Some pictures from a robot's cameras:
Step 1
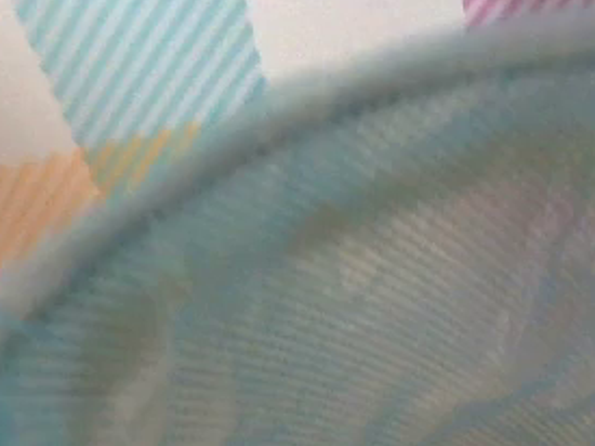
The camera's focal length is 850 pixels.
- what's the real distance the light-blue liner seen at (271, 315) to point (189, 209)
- roughly 1.5 inches
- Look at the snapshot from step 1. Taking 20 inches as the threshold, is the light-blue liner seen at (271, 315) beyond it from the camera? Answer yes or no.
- no
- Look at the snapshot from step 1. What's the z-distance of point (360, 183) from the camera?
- roughly 7.7 inches
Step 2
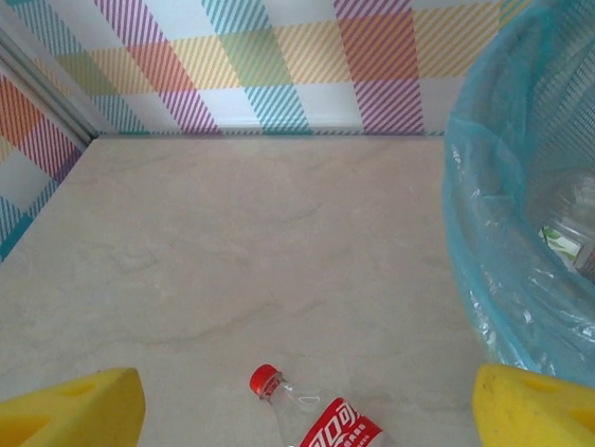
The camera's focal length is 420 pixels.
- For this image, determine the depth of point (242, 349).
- roughly 18.5 inches
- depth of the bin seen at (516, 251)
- roughly 6.2 inches
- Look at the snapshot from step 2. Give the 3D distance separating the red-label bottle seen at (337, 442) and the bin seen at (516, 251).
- roughly 9.6 inches
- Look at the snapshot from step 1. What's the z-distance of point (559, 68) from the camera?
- roughly 7.4 inches
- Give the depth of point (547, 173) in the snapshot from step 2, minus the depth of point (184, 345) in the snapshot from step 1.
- 3.9 inches
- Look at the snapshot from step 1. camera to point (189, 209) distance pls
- roughly 6.9 inches
